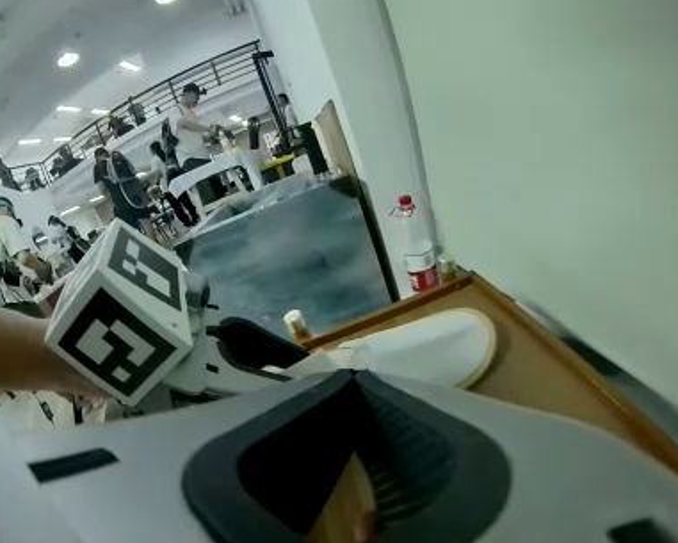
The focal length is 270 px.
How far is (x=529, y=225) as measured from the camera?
392mm

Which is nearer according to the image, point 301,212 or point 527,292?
point 527,292

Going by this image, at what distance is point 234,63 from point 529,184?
23.266 feet

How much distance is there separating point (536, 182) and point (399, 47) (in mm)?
450

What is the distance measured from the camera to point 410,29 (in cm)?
42.1

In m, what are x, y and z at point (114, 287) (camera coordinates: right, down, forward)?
(-0.110, 0.011, 0.112)

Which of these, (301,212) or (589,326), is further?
(301,212)

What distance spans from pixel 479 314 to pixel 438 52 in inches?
18.84

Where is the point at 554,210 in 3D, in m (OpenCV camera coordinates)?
(0.325, -0.084, 0.328)

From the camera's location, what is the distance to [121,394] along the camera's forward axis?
13.4 cm

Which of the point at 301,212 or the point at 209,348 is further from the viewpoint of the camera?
the point at 301,212

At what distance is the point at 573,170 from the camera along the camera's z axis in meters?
0.27

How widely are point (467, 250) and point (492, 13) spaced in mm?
502

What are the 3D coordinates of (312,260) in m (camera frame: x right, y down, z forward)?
(-0.075, -0.029, 0.745)

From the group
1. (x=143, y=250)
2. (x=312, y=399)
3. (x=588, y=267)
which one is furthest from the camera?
(x=588, y=267)

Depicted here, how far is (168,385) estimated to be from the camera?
14.7 centimetres

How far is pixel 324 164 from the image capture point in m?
0.85

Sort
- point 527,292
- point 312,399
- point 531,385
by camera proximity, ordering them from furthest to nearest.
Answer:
point 527,292, point 531,385, point 312,399

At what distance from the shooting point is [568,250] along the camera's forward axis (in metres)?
0.33

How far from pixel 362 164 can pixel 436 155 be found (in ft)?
0.62

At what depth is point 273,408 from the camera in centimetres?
7.5

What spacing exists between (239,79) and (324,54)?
638.3cm

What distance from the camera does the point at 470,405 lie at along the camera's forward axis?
71mm
